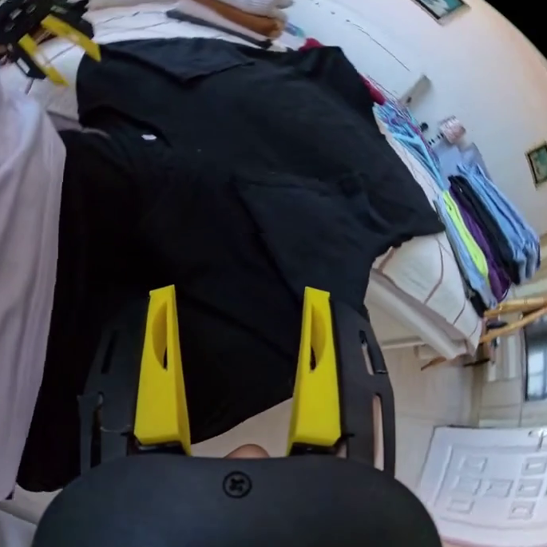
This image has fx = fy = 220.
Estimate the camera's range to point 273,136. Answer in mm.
295 millimetres
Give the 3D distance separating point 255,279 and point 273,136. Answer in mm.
216 millimetres
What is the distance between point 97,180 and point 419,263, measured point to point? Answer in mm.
571 millimetres
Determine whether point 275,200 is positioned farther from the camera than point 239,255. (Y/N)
Y
